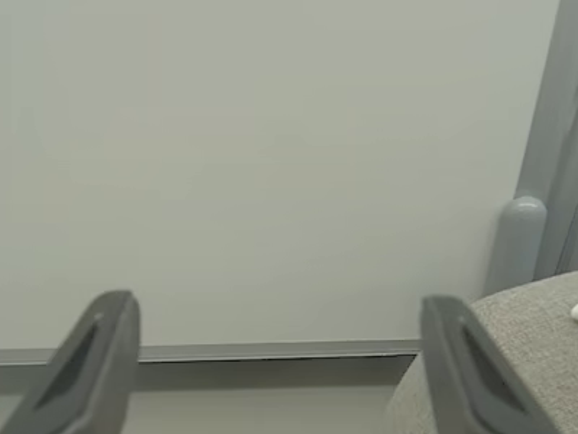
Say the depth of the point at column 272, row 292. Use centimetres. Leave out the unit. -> 64.5
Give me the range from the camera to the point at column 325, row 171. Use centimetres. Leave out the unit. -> 58.7
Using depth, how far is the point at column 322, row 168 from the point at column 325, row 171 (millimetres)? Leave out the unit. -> 4
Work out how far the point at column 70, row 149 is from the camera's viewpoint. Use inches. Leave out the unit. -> 21.9
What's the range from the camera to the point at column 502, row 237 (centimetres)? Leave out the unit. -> 62.4
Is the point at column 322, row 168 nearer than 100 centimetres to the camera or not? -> yes
